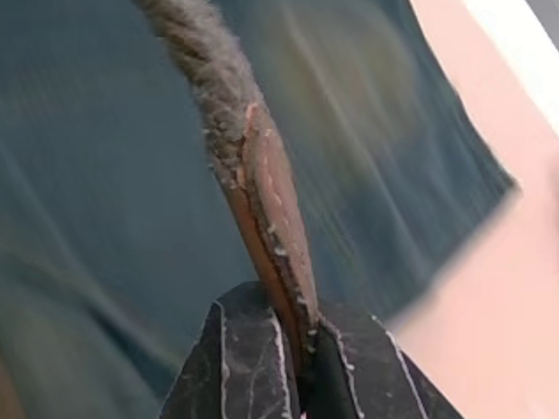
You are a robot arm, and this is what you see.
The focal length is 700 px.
**Question:** Depth reading at point (x=7, y=198)? Roughly is fine.
**Answer:** The depth is 9 inches.

**Question:** I'd like the distance from the camera to point (x=528, y=117). Roughly is fine.
**Answer:** It's about 23 inches away.

**Question:** Please identify which of point (x=268, y=273) and point (x=377, y=154) is nearest the camera.
**Answer:** Going with point (x=268, y=273).

**Question:** How far from the camera would you say point (x=423, y=335) is? Roughly is fine.
**Answer:** It's 15 inches away.

